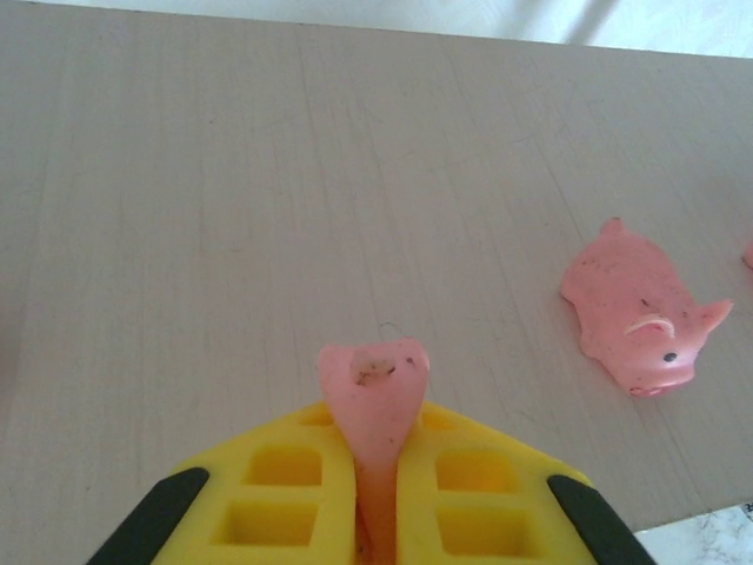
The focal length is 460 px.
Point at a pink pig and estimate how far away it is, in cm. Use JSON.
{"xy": [644, 326], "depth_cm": 11.8}
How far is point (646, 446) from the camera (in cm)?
12.8
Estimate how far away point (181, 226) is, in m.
0.131
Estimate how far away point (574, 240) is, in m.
0.160
